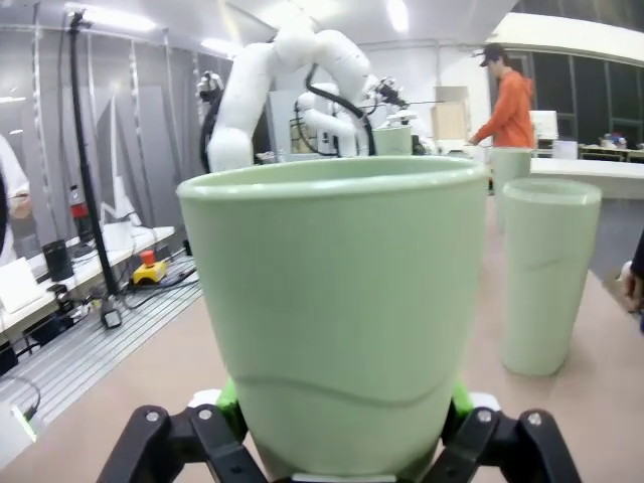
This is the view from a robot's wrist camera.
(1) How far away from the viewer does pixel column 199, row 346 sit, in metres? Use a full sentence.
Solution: The range from the camera to pixel column 199, row 346 is 0.41 metres.
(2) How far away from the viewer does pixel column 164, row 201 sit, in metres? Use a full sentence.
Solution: The range from the camera to pixel column 164, row 201 is 3.82 metres.
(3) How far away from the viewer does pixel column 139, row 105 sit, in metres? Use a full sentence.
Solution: The range from the camera to pixel column 139, row 105 is 3.30 metres.
